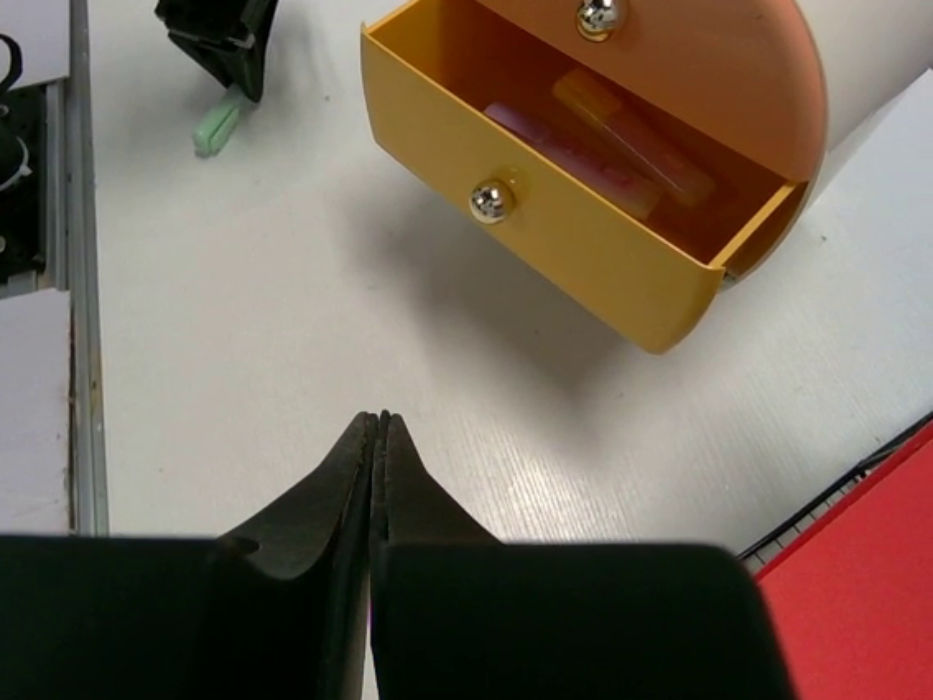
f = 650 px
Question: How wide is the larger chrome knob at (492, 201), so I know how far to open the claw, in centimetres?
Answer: That'd be about 2.2cm.

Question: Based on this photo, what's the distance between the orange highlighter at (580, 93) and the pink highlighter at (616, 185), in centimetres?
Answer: About 6.6cm.

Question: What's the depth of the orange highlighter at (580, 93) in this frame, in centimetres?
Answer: Estimated at 38.5cm.

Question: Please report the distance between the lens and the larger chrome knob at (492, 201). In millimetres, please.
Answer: The camera is 324mm from the larger chrome knob at (492, 201).

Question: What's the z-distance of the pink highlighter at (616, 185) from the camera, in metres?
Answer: Around 0.364m.

